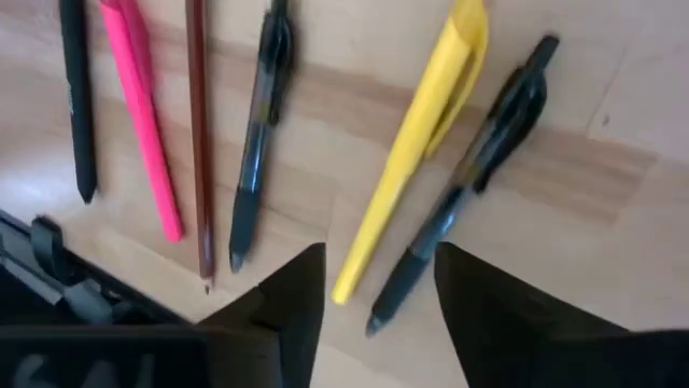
Query: Is it the case that the spot at (552, 137) lies farther from the camera than the spot at (287, 98)?
[1] Yes [2] No
Result: [2] No
Query: Is it the case that the spot at (211, 93) lies farther from the camera than the yellow pen seen at (411, 134)?
[1] Yes [2] No
Result: [1] Yes
Query: Is it the case that the spot at (570, 61) lies farther from the camera than the spot at (67, 233)?
[1] Yes [2] No
Result: [2] No
Query: Is it the case that the spot at (650, 308) lies farther from the camera than the spot at (359, 348)?
[1] Yes [2] No
Result: [2] No
Query: Q: distance between the spot at (359, 348) and the yellow pen seen at (411, 134)?
[1] 44.7 cm [2] 11.7 cm [3] 87.4 cm [4] 22.8 cm
Result: [2] 11.7 cm
